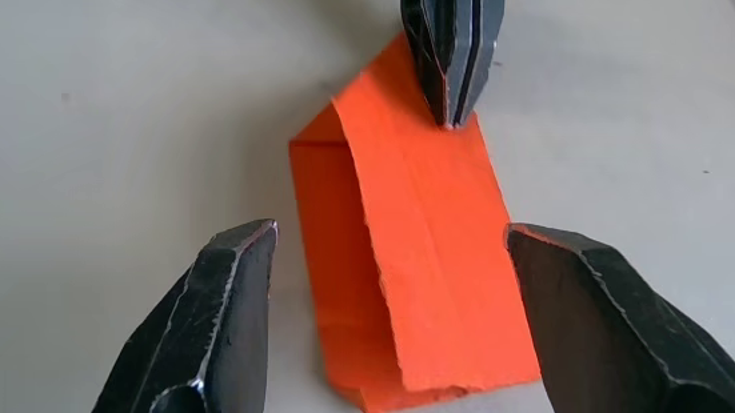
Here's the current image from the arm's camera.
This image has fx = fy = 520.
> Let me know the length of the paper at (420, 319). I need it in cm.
Roughly 10.5 centimeters
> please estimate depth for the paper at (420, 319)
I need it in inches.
Roughly 5.2 inches
